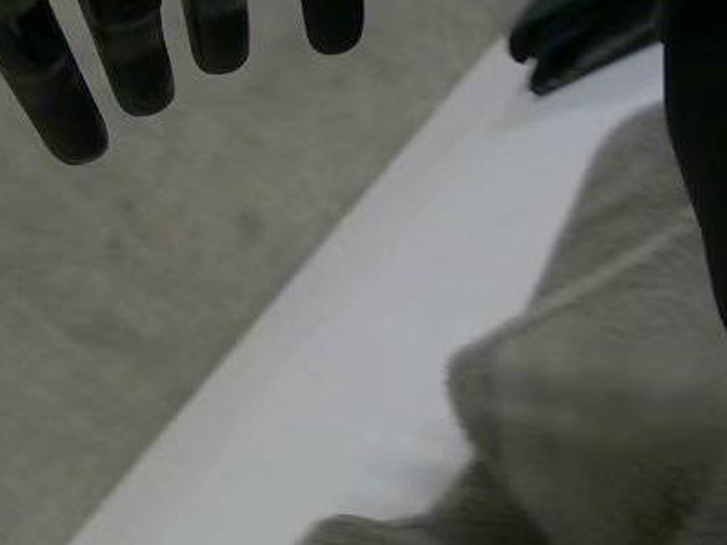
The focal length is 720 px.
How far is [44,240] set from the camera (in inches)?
25.07

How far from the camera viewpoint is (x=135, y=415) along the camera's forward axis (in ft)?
2.16

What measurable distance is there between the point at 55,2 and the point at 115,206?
0.627 feet

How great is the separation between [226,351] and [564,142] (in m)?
0.39

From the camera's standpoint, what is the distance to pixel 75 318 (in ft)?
2.11

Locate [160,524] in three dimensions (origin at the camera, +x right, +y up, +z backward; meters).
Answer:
(-0.142, -0.176, -0.485)

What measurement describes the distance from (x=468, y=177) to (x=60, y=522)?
46.3 cm

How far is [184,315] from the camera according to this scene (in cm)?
69.4

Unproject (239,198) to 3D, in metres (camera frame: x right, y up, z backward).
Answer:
(-0.128, 0.075, -0.737)

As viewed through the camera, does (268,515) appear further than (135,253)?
No

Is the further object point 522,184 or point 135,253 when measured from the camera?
point 135,253

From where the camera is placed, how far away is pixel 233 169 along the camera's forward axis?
73.7cm

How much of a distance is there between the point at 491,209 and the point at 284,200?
32.5cm

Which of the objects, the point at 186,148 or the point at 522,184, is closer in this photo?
the point at 522,184

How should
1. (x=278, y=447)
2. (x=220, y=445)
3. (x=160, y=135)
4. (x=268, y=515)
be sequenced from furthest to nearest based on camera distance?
(x=160, y=135), (x=220, y=445), (x=278, y=447), (x=268, y=515)

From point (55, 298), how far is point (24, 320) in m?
0.03

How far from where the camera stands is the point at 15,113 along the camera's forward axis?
0.64m

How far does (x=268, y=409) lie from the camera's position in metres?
0.51

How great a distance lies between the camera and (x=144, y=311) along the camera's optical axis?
26.59 inches

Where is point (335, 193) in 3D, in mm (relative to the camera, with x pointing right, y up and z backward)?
(-31, 86, -794)

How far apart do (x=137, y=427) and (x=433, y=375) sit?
0.39 m

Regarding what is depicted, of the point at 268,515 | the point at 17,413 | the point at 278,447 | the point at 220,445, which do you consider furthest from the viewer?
the point at 17,413

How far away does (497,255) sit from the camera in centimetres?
42.9
